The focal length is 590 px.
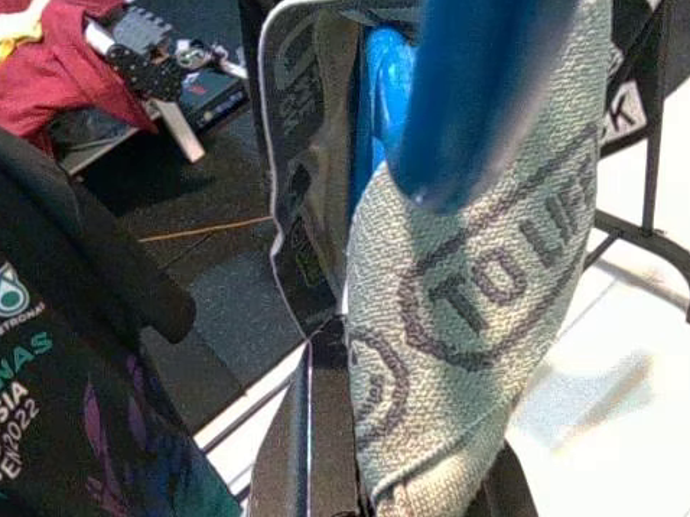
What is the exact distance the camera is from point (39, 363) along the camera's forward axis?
499 mm

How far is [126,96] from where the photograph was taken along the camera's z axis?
1354 millimetres

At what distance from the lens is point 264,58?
0.10m

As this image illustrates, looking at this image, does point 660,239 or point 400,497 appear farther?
point 660,239

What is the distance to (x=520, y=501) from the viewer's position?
2.71 inches

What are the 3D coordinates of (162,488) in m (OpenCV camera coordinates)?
(-0.208, 0.262, 0.661)

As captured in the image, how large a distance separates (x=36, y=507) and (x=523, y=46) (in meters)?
0.58

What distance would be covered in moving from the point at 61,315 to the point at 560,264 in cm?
53.6

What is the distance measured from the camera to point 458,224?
62mm

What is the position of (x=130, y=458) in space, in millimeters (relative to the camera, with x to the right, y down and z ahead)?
(-224, 208, 604)

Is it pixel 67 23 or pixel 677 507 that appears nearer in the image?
pixel 677 507

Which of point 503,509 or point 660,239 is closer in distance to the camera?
point 503,509

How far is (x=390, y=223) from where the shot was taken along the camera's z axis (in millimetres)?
63

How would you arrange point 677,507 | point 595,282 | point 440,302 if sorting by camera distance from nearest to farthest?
point 440,302 < point 677,507 < point 595,282

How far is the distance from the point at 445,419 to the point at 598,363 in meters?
1.01

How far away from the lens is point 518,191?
0.06 meters

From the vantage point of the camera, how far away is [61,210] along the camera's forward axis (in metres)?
0.50

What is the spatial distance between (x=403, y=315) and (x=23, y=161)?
0.50 metres

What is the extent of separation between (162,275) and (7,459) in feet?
0.71

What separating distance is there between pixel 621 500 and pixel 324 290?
0.85 metres

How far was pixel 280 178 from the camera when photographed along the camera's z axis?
0.12 meters

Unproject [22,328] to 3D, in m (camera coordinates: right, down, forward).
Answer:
(-0.272, 0.059, 0.483)

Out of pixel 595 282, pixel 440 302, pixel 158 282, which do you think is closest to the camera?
pixel 440 302
